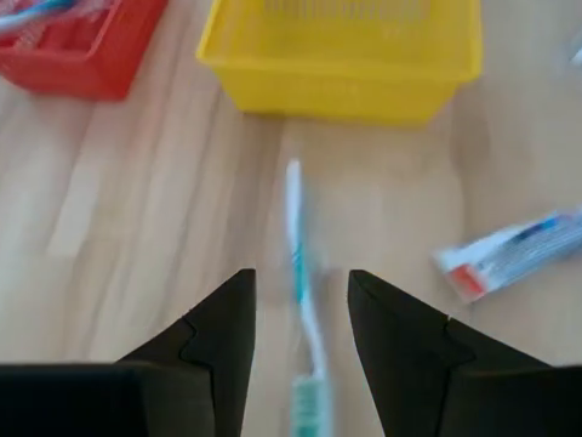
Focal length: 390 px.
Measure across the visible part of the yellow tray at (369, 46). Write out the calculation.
Actual size ≈ 14.8 cm
Edge pixels: (203, 62), (481, 62)
Size in pixels = 481 - 203 = 278 px
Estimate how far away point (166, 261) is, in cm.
23.6
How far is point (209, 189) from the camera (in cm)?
25.2
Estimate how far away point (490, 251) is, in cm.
20.5
